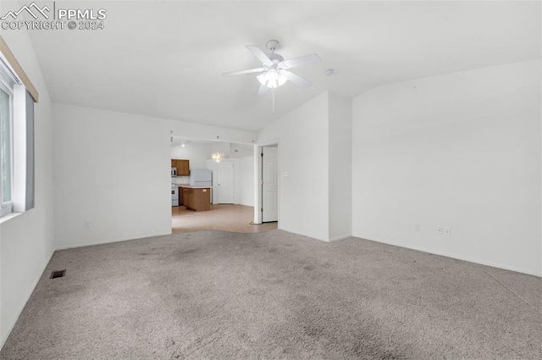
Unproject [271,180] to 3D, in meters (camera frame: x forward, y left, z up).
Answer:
(6.45, -0.01, -0.02)

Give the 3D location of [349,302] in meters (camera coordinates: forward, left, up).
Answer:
(2.32, -0.73, -1.14)

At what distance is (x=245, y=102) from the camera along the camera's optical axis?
14.8 ft

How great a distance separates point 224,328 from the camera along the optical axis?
192 cm

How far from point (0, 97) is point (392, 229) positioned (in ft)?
16.7

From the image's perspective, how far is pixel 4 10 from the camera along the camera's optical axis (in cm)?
180

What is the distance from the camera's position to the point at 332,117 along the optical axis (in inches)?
177

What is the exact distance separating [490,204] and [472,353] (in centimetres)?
249

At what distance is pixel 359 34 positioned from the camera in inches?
107

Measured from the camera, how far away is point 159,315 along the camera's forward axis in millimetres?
2100

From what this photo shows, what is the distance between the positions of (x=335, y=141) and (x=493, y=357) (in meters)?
3.50

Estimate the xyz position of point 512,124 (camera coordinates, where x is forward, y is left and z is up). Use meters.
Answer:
(3.19, -3.08, 0.70)

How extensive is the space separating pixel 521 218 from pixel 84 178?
250 inches

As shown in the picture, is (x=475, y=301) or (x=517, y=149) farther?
(x=517, y=149)

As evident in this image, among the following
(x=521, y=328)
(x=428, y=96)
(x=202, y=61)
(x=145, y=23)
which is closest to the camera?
(x=521, y=328)

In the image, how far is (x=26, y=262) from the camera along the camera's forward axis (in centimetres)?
236

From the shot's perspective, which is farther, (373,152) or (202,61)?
(373,152)

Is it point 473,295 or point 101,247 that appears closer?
point 473,295

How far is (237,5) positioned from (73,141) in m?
3.55

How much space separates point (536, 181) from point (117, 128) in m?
6.19

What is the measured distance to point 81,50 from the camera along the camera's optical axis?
2.69 meters

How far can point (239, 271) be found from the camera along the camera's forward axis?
308 centimetres

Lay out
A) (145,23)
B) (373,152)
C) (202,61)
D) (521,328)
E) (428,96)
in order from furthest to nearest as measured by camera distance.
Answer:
1. (373,152)
2. (428,96)
3. (202,61)
4. (145,23)
5. (521,328)
